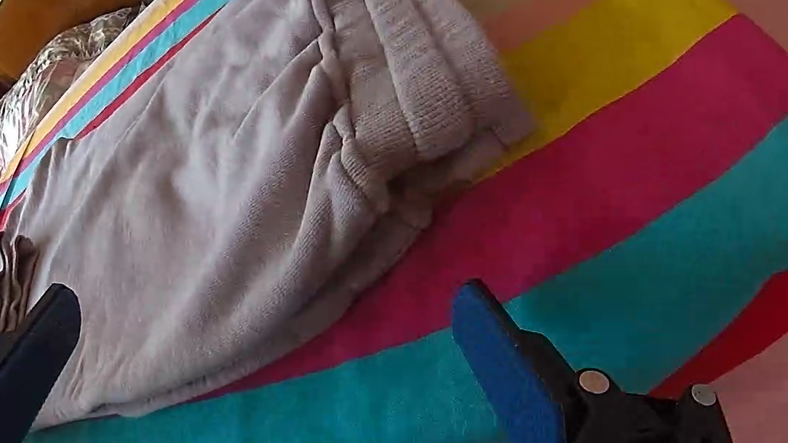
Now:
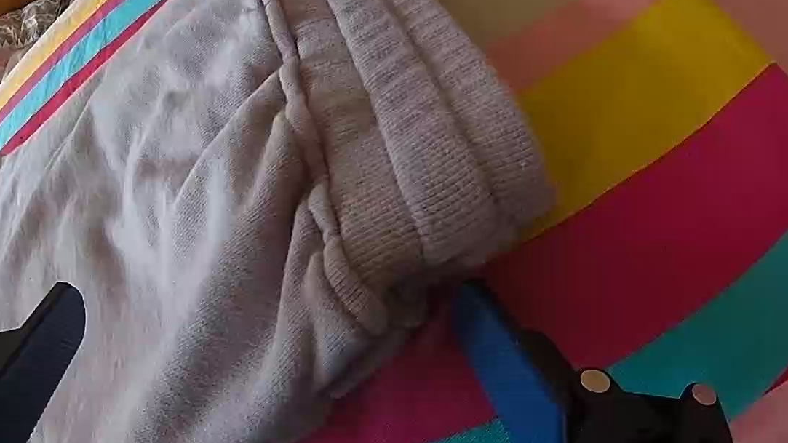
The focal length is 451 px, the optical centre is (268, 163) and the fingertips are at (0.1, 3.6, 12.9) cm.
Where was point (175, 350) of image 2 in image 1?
[225, 247]
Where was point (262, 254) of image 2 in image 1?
[297, 158]
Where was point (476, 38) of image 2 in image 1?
[467, 4]
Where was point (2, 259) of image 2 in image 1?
[74, 219]
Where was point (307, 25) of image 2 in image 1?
[342, 5]
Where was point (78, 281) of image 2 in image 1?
[145, 222]
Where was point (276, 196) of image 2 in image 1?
[310, 117]
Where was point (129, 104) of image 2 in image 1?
[198, 76]
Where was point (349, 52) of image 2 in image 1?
[372, 20]
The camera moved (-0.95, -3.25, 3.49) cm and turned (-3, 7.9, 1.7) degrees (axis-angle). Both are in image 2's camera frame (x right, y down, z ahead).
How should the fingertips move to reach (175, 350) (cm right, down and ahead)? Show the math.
Same point in image 1: (225, 247)
Lens distortion: too large to triangulate
Depth by eye ≈ 11.8 cm
Right of the camera ≈ -2.6 cm
Down from the camera ≈ 5.3 cm
From the fingertips = (right, down, depth) − fingertips = (-2.6, 5.3, 11.8) − (0.1, 3.6, 12.9) = (-2.7, 1.7, -1.1) cm
Between the fingers? maybe
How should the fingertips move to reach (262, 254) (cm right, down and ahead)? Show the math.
Same point in image 1: (297, 158)
Lens distortion: small
With the camera's turn undone = (297, 158) rotated by (3, -7.9, -1.7) degrees = (234, 134)
Parallax in y = 134 − 254 = -120 px
Pixels from centre = 134 − 163 = -29 px
Depth = (focal length × move down − pixels from centre × move ahead) / parallax = (451 × (-3.25) − (-29) × 3.49) / (-120) = (-1465.75 − (-101.21)) / (-120) = -1364.54 / (-120) = 11.4 cm
Right of the camera = (x − centre x) × depth / focal length = (262 − 268) × 11.4 / 451 = -0.2 cm
Down from the camera = (y − centre y) × depth / focal length = (254 − 163) × 11.4 / 451 = 2.3 cm
From the fingertips = (right, down, depth) − fingertips = (-0.2, 2.3, 11.4) − (0.1, 3.6, 12.9) = (-0.3, -1.3, -1.5) cm
Between the fingers? maybe
